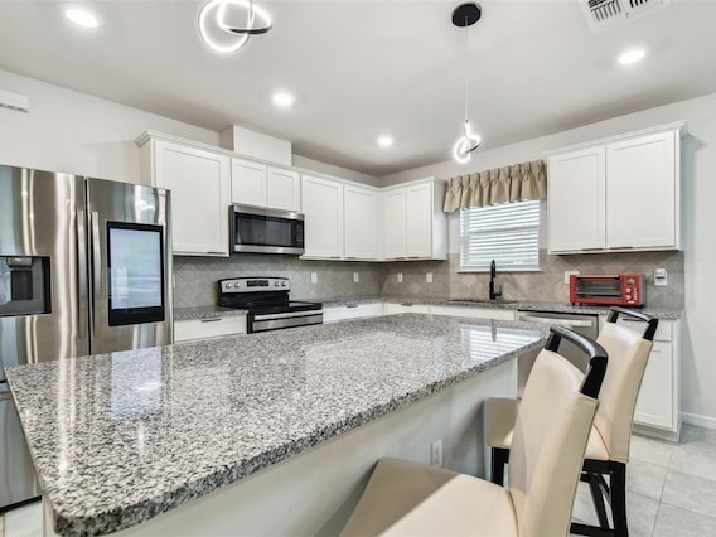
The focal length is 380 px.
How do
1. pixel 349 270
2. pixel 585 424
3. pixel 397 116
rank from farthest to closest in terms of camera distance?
pixel 349 270
pixel 397 116
pixel 585 424

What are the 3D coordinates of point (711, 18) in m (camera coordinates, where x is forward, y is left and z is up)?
(2.01, -1.91, 1.35)

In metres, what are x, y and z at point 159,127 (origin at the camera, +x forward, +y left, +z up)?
(3.22, 1.69, 1.19)

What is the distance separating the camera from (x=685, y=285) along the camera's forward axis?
2.96m

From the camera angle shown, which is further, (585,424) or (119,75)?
(119,75)

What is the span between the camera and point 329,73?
2.57 metres

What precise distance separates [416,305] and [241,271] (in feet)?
6.08

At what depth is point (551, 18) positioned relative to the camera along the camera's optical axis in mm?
2000

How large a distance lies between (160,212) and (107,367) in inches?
67.8

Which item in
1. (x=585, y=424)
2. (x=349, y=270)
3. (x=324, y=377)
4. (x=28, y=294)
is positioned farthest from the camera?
(x=349, y=270)

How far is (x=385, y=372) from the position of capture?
40.2 inches

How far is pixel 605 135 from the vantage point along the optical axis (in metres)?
3.34

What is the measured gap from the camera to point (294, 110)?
313 centimetres

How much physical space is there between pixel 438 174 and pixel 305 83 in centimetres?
234

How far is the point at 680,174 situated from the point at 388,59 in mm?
2369

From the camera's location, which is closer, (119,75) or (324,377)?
(324,377)

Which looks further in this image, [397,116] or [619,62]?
[397,116]

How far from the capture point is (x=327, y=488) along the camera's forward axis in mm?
952

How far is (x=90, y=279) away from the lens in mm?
2241

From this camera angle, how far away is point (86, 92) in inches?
111

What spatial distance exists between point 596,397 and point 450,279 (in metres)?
3.81

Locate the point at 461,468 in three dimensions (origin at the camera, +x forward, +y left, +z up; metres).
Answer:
(1.51, -0.42, -0.80)

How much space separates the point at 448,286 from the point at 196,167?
2.96 metres
